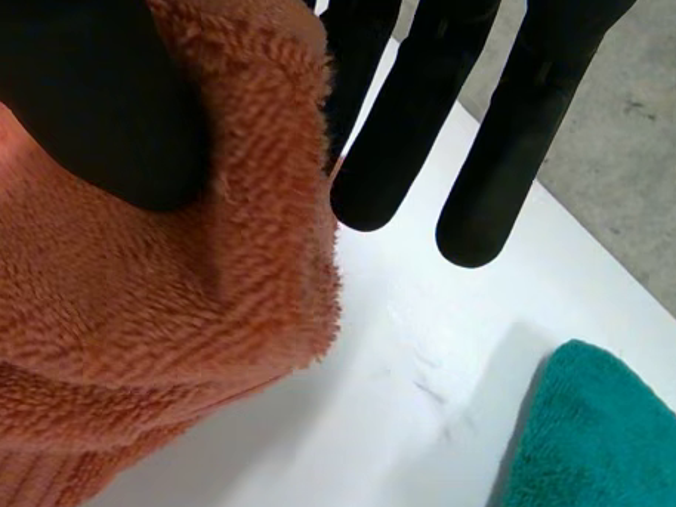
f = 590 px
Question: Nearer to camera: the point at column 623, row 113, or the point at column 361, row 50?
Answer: The point at column 361, row 50 is the nearer one.

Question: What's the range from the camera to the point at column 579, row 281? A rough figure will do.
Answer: It's roughly 0.49 metres from the lens.

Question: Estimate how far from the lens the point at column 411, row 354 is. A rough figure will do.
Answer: About 0.28 metres.

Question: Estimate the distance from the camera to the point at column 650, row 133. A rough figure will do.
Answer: Depth: 0.55 metres.

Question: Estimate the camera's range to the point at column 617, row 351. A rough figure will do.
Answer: It's roughly 0.45 metres from the lens.

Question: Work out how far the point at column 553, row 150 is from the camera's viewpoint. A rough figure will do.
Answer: Depth: 0.59 metres.

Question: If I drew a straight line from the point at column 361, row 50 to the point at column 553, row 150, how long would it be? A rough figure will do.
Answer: Just about 0.50 metres.

